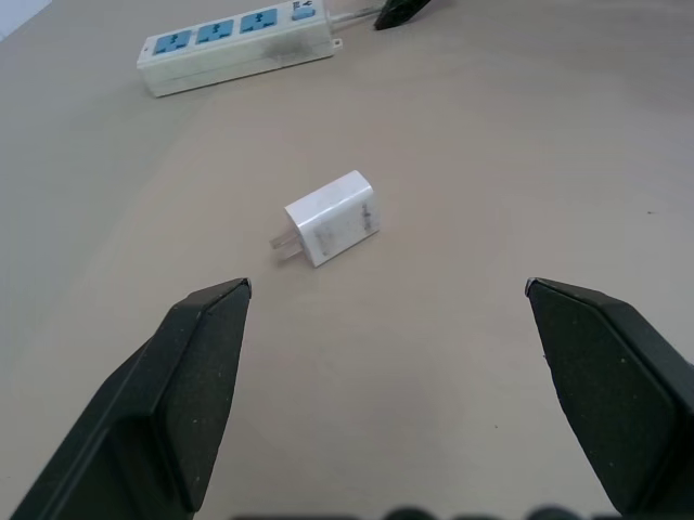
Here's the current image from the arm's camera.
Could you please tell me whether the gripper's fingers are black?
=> Yes, the gripper's fingers are black.
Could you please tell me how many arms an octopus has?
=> An octopus has eight arms.
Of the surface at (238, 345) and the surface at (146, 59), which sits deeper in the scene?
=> the surface at (146, 59)
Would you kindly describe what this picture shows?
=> A small white plug lies on a plain, light-coloured surface in front of two black gripper fingers, with a white and blue power strip behind it.
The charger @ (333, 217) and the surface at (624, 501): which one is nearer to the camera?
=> the surface at (624, 501)
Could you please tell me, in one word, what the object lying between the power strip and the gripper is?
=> Charger
